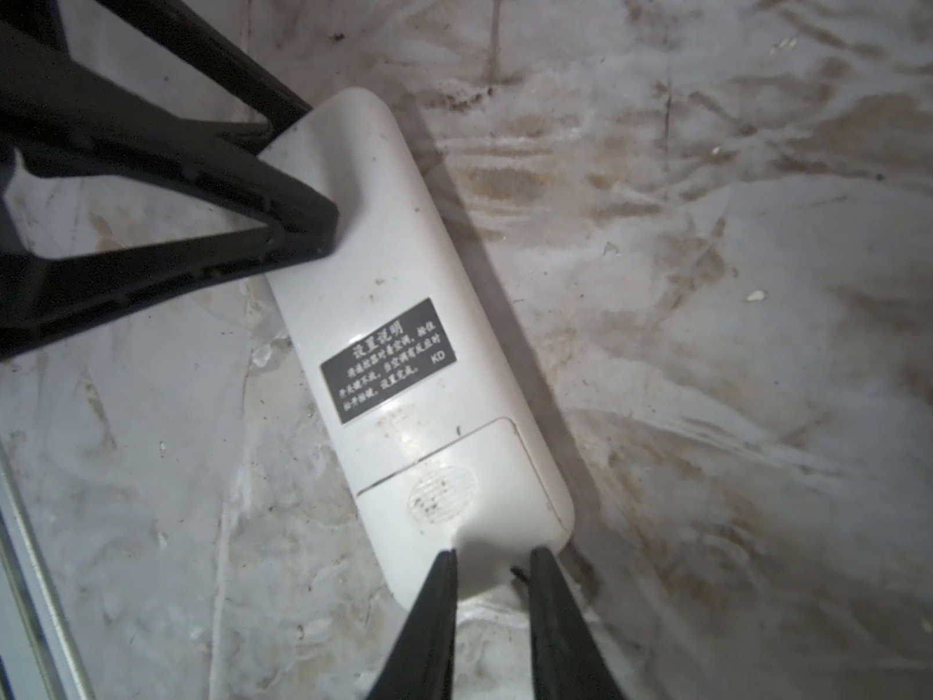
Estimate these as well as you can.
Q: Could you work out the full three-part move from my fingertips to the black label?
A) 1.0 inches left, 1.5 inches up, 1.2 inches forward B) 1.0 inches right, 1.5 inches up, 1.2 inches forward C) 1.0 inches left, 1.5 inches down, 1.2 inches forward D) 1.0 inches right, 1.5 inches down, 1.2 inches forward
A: A
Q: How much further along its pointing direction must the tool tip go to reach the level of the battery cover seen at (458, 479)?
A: 0.4 inches.
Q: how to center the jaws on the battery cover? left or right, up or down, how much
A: 0.3 inches left, 0.6 inches up.
